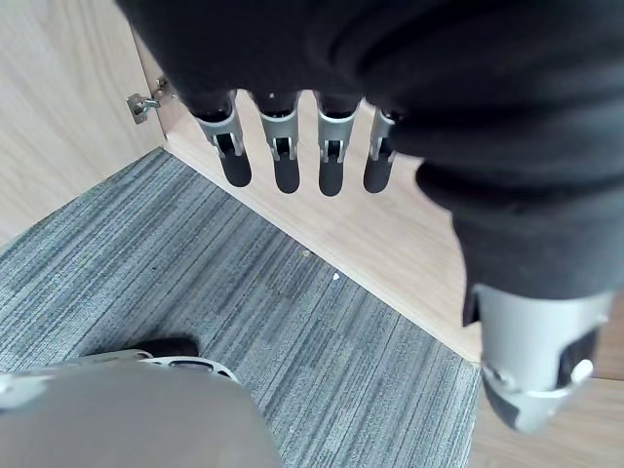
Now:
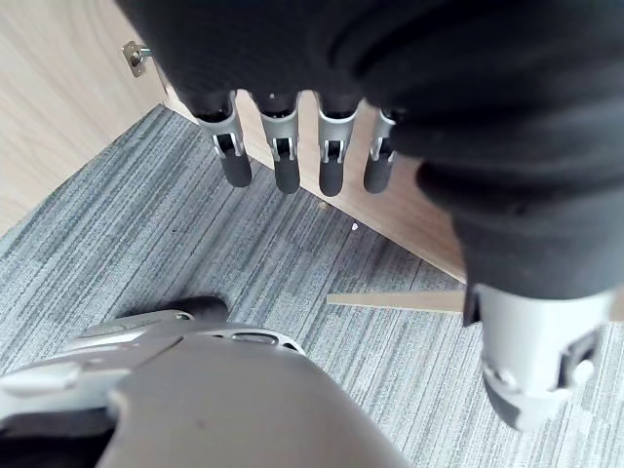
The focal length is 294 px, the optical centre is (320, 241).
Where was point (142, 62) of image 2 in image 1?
[145, 112]
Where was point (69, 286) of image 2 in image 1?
[38, 317]
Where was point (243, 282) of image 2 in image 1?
[217, 326]
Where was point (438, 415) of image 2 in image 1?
out of view
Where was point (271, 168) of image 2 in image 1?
[259, 213]
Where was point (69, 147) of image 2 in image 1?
[61, 183]
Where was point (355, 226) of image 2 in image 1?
[336, 276]
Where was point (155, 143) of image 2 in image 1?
[148, 182]
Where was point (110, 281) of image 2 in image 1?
[81, 315]
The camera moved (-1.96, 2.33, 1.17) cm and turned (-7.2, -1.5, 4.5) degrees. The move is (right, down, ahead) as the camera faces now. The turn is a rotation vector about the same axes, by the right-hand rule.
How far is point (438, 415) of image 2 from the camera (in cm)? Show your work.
Match in image 1: out of view, so can't triangulate
Estimated depth: about 60.7 cm
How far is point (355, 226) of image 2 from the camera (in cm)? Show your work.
Match in image 1: (336, 276)
Lens distortion: small
Without the rotation = (336, 276) rotated by (7.2, 1.5, -4.5) degrees = (345, 237)
Shift in y = 237 - 226 = 11 px
Pixels from centre = 237 - 241 = -4 px
Depth = (focal length * move down - pixels from centre * move ahead) / shift = (294 * 2.33 - (-4) * 1.17) / 11 = (685.02 - (-4.68)) / 11 = 689.7 / 11 = 62.7 cm
